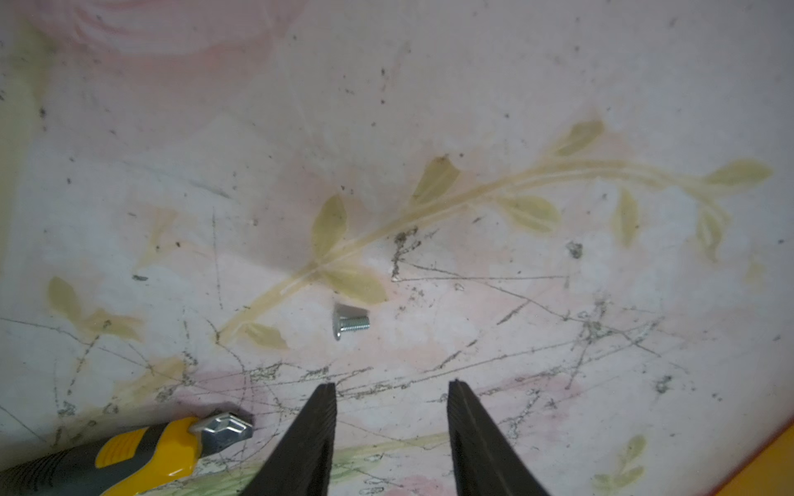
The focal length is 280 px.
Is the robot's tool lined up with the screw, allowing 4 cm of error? yes
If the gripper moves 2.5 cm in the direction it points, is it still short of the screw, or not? yes
